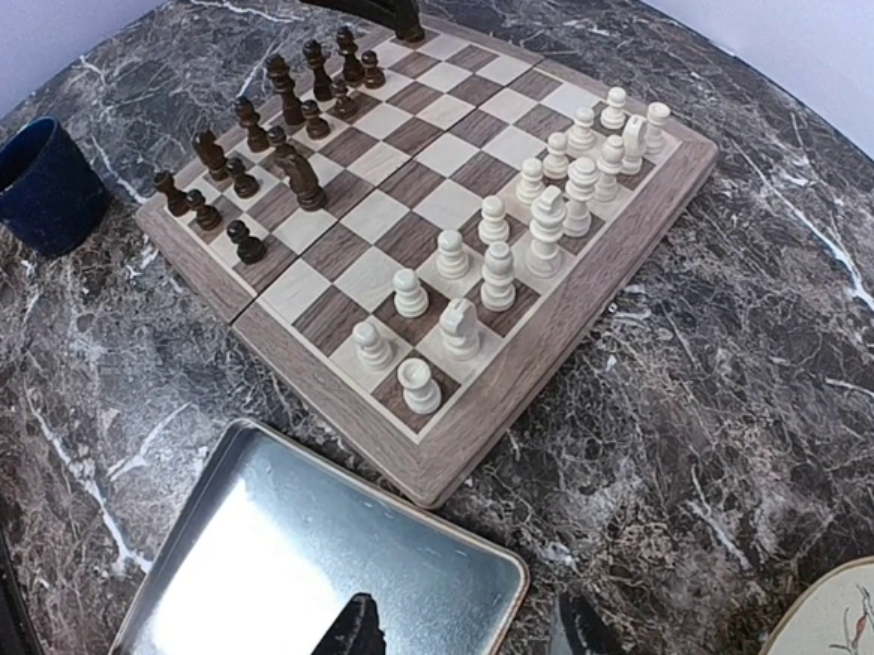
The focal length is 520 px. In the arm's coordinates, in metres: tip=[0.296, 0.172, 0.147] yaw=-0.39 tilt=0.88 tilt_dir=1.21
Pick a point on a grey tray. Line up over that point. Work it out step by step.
Grey tray: pixel (284, 595)
Spot straight below the gripper: (478, 597)
Gap right in the image ≈ -0.094 m
Gap up in the image ≈ -0.004 m
Image right, in the arm's axes = (cos(yaw), sin(yaw)) = (cos(-0.39), sin(-0.39)) = (0.925, -0.380)
Image up, in the arm's axes = (-sin(yaw), cos(yaw)) = (0.380, 0.925)
Move = gap right × image right + gap up × image up = -0.094 × (0.925, -0.380) + (-0.004) × (0.380, 0.925) = (-0.088, 0.032) m
Goal = tip + move = (0.296, 0.172) + (-0.088, 0.032) = (0.208, 0.204) m
Length of the move = √((-0.088)² + 0.032²) = 0.094 m
Lined up before the move (within 0.02 m)? 0.094 ≥ 0.02, so no
